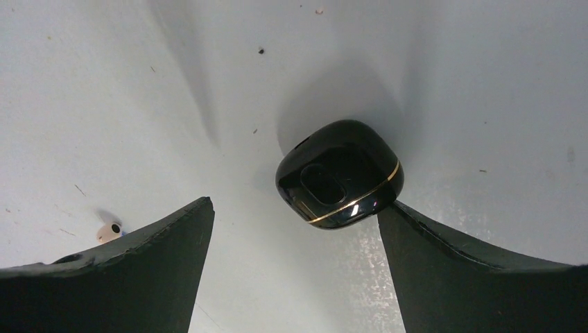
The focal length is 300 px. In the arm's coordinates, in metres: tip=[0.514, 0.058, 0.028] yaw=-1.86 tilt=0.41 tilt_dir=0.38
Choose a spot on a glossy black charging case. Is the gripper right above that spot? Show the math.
Glossy black charging case: at (340, 175)
Where the gripper would land: (301, 188)
Offset right in the image ≈ 0.022 m
Offset up in the image ≈ 0.028 m
Image right, in the arm's axes = (cos(yaw), sin(yaw)) = (cos(-1.86), sin(-1.86)) = (-0.285, -0.958)
Image up, in the arm's axes = (-sin(yaw), cos(yaw)) = (0.958, -0.285)
Move = offset right × image right + offset up × image up = 0.022 × (-0.285, -0.958) + 0.028 × (0.958, -0.285) = (0.021, -0.029) m
New position = tip + move = (0.514, 0.058) + (0.021, -0.029) = (0.535, 0.029) m
Length of the move = √(0.021² + (-0.029)²) = 0.036 m
Lined up (within 0.02 m)? 0.036 ≥ 0.02, so no
